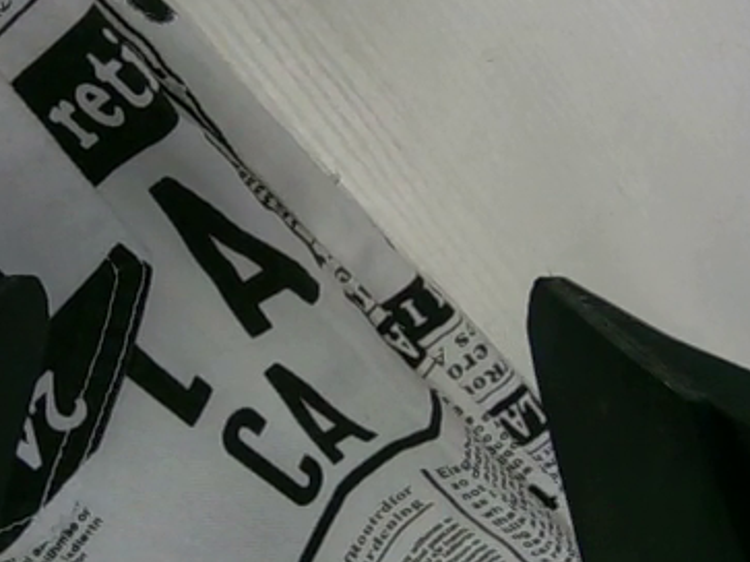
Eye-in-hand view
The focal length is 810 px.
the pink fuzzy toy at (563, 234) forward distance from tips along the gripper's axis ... Not in frame.
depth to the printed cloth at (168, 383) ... 20.8 centimeters.
